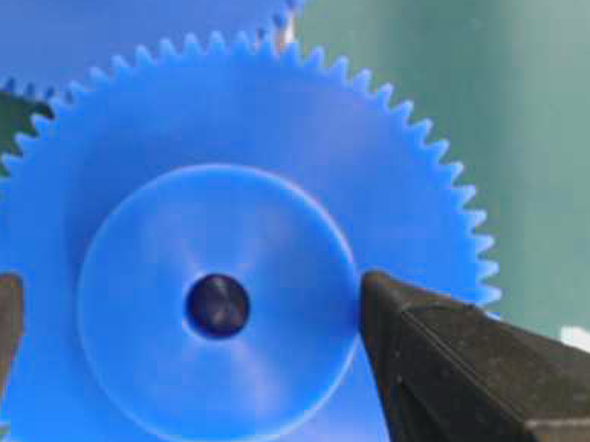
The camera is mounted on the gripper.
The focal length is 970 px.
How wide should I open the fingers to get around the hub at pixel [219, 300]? I'd put it at 1 centimeter.
